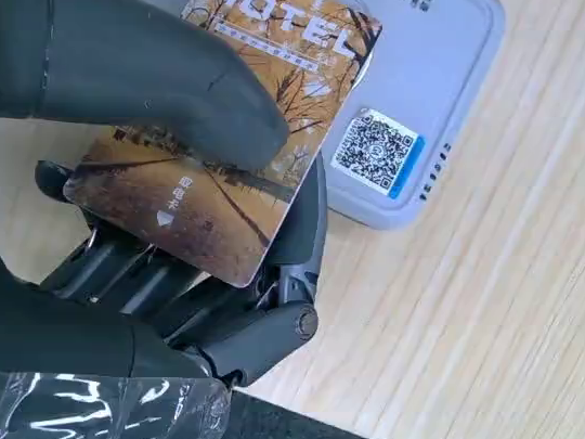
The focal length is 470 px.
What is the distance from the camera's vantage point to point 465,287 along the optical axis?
0.181 m

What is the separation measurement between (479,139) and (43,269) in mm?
171

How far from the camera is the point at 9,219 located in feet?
0.563

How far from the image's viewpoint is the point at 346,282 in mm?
177

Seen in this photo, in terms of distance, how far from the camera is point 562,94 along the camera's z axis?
0.178 m

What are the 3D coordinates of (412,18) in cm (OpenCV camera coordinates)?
(3.9, -6.6, 15.5)

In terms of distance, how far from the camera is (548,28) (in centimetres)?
17.4

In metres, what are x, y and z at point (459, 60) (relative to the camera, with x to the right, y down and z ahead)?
(0.056, -0.054, 0.160)

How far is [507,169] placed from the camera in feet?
0.582

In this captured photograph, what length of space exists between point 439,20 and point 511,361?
0.440 ft

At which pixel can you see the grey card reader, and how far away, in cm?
(421, 80), 15.8 cm

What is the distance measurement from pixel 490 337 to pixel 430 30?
0.118 meters

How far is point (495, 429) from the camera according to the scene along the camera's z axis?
0.642ft

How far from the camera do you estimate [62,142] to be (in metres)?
0.171

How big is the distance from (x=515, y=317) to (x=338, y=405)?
0.078 meters
